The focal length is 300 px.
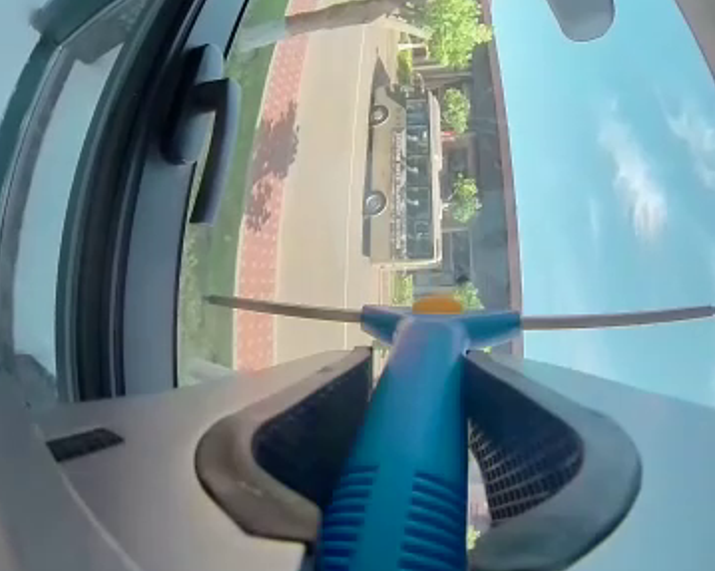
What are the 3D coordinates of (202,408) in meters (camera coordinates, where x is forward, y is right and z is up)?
(0.069, -0.036, -0.029)

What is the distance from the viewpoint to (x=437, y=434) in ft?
0.27

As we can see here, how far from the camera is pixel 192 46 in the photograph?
222 millimetres

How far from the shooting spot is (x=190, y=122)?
0.741 ft

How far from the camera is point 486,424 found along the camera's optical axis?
0.293 feet

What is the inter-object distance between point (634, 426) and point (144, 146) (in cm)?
32.7

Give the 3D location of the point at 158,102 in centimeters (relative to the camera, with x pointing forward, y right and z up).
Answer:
(21.6, -18.5, 14.7)

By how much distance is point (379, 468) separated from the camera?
0.08 meters

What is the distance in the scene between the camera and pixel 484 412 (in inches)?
3.52

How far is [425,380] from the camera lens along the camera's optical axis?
9.8 cm

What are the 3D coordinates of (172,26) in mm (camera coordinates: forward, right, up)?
(207, -196, 231)

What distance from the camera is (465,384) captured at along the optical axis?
0.332ft

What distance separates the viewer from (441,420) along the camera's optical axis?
87mm

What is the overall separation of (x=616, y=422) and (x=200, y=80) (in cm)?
33.3
